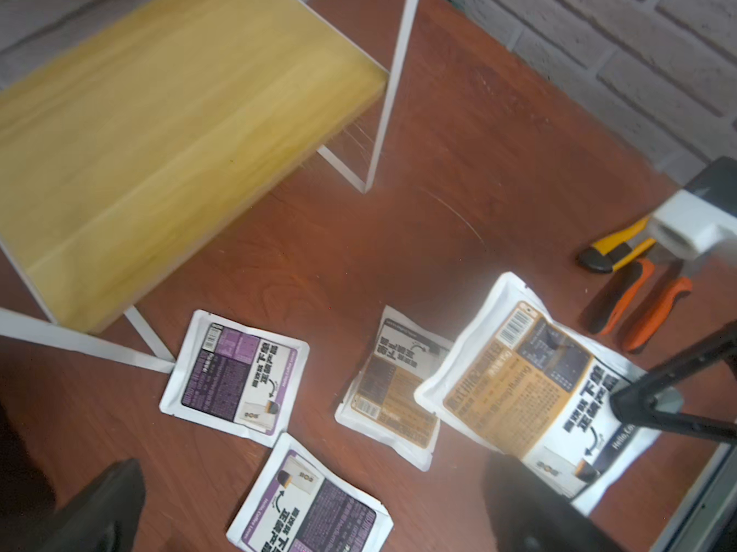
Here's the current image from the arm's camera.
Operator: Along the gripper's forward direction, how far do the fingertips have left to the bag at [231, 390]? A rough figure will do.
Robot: 20cm
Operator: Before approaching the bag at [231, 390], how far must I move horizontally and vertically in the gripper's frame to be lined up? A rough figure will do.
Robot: Left: 8cm / down: 18cm
